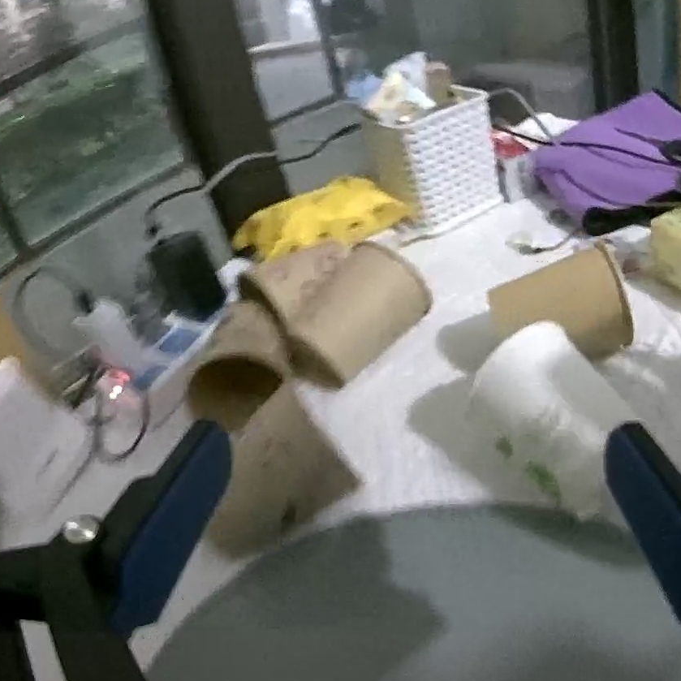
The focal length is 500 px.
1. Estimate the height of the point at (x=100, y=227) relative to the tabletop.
~0.097 m
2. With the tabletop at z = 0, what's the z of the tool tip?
~0.129 m
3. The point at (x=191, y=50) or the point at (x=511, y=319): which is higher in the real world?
the point at (x=191, y=50)
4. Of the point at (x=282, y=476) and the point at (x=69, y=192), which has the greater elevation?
the point at (x=69, y=192)
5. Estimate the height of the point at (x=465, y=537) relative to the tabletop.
~0.000 m
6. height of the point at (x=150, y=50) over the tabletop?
~0.247 m
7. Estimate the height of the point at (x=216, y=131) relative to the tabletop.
~0.144 m
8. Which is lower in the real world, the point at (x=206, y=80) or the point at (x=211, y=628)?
the point at (x=211, y=628)
